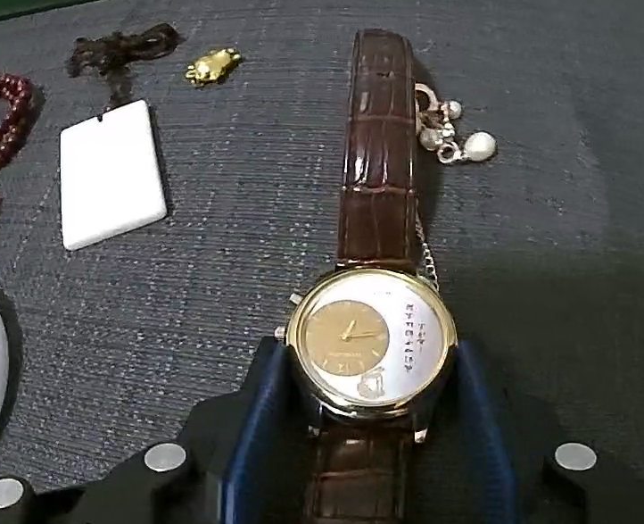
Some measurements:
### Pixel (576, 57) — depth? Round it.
Around 19 centimetres.

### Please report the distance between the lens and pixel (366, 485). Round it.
Roughly 10 centimetres.

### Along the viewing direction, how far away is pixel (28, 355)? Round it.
14 centimetres or so.

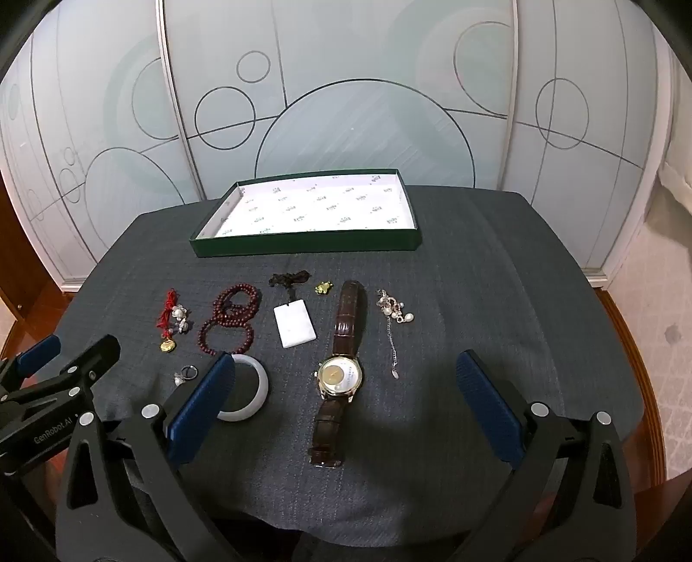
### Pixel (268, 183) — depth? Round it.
Around 50 centimetres.

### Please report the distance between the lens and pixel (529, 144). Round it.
Roughly 46 centimetres.

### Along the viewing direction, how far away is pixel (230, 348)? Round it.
26 centimetres or so.

